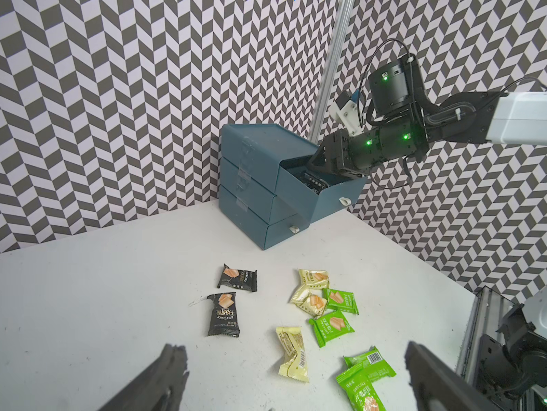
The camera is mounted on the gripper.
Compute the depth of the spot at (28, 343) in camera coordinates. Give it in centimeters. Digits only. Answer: 33.2
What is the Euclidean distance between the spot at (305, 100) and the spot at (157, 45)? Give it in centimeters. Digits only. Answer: 51.6
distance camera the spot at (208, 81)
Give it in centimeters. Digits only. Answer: 57.0
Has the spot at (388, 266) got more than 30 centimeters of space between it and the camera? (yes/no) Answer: Yes.
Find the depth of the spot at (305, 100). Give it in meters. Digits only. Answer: 0.848
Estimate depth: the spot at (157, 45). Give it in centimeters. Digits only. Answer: 47.1
